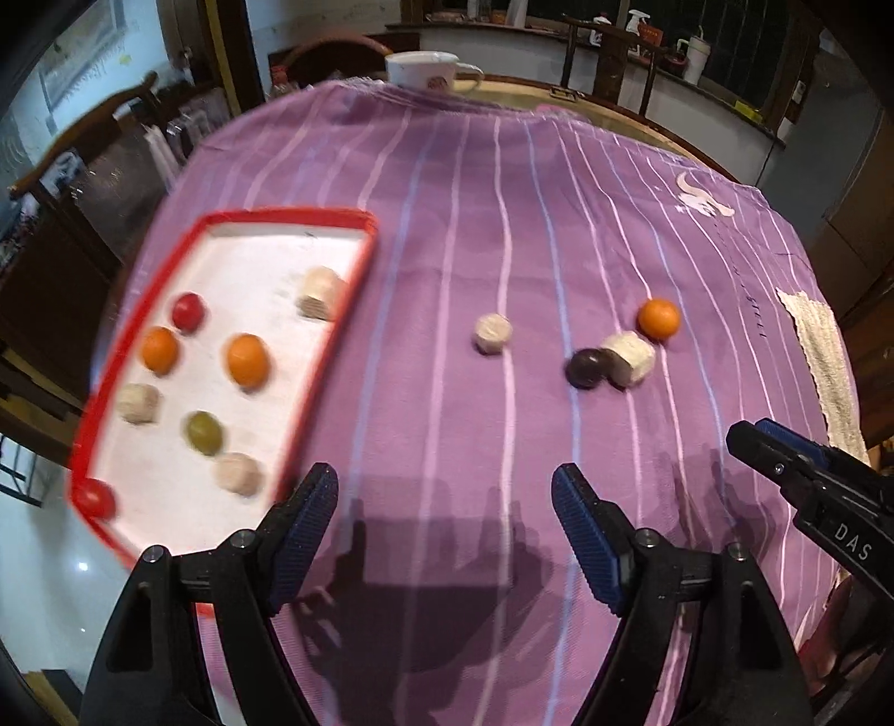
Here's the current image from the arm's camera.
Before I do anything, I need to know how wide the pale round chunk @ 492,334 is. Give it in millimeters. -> 24 mm.
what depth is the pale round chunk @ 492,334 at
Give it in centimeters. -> 21.0 cm.
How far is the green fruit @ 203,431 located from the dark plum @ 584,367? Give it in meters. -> 0.240 m.
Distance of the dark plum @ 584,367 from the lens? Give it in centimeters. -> 20.1 cm.
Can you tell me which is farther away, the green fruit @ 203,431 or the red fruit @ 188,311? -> The red fruit.
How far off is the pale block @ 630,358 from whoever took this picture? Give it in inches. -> 7.6 in.
